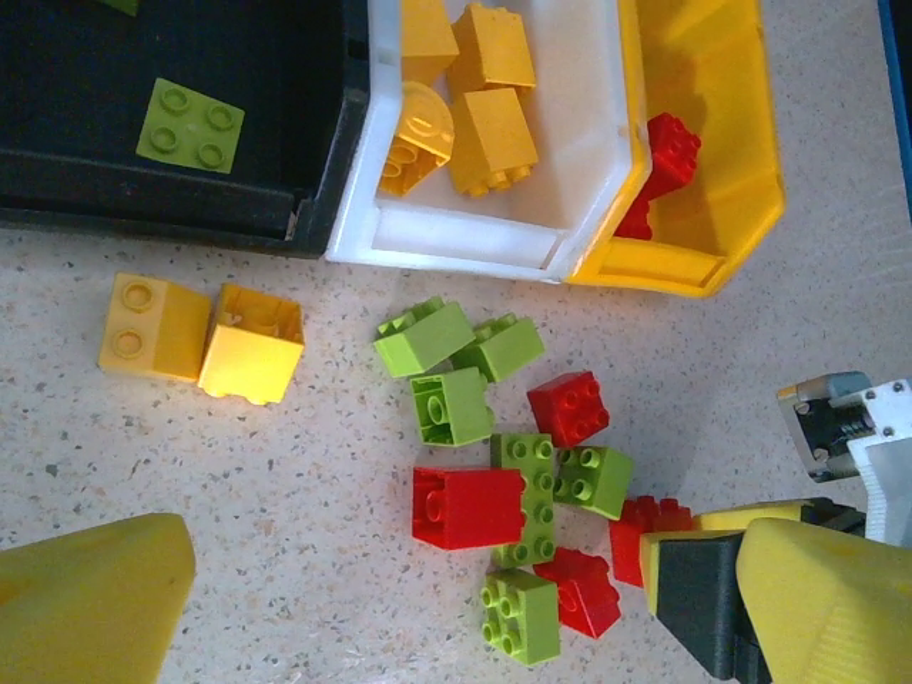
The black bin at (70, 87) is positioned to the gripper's left.
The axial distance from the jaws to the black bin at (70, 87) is 15 cm.
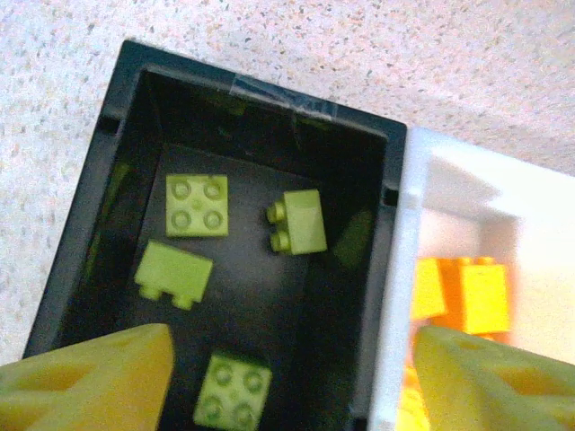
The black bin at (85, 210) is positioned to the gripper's left.
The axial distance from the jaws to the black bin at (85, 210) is 4 cm.
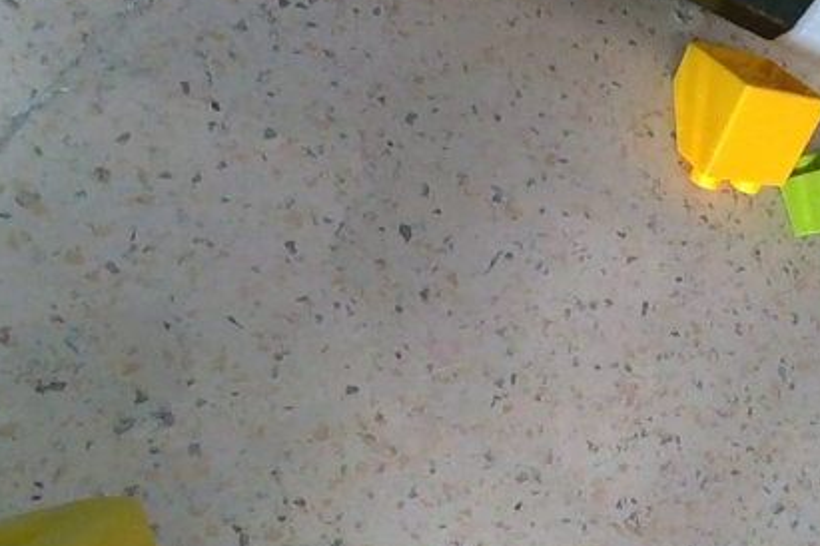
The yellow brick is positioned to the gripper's right.
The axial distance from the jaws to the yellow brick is 14 cm.
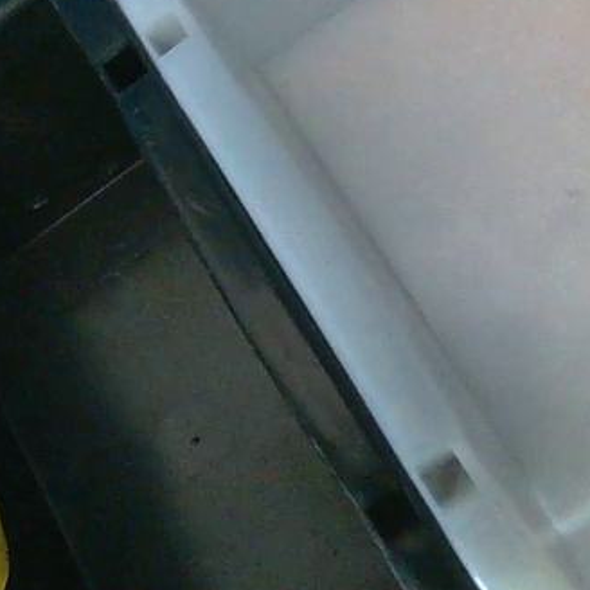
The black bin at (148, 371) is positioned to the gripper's left.
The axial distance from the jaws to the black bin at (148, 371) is 10 cm.
